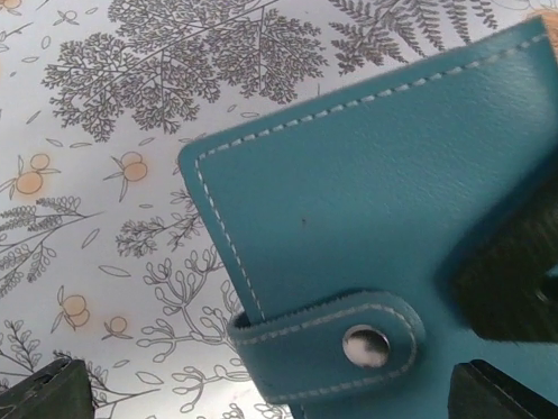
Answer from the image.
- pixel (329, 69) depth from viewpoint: 0.260 meters
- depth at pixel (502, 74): 0.083 meters
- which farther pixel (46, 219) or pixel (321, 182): pixel (46, 219)
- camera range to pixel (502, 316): 0.095 meters
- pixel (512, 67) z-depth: 0.082 meters
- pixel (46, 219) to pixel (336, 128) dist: 0.167 meters
